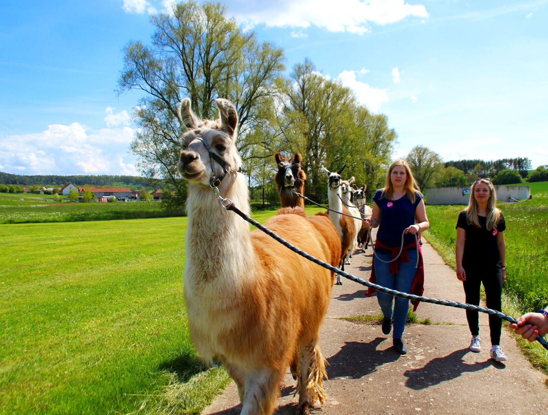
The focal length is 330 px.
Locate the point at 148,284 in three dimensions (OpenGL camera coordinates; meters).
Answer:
(-2.51, -1.54, -6.68)

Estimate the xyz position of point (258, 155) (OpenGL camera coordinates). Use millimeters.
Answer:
(-1369, 4664, -30234)

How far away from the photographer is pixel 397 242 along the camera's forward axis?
3.89 m

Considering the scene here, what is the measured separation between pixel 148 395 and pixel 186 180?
1945 millimetres

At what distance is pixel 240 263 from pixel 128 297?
4.47 metres

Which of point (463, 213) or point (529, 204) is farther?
point (529, 204)

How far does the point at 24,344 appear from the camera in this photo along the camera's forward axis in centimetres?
390

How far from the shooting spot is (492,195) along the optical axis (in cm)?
398

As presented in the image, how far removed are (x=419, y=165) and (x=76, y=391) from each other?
77777 millimetres

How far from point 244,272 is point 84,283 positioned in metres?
6.02

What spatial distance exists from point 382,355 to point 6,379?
3.81m

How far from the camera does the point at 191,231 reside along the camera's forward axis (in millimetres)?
2211

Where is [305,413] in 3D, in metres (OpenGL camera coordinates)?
(0.27, -1.73, -2.81)

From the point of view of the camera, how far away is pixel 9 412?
8.57 feet

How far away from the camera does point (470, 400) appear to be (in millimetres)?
2871

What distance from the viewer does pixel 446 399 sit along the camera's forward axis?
9.54ft

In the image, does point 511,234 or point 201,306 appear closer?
point 201,306

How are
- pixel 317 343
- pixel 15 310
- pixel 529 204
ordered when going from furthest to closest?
pixel 529 204 → pixel 15 310 → pixel 317 343

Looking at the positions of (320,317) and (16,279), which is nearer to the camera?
(320,317)

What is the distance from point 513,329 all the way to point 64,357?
539 cm

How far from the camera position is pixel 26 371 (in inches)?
130

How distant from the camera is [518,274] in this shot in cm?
575

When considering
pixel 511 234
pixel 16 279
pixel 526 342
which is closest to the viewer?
pixel 526 342
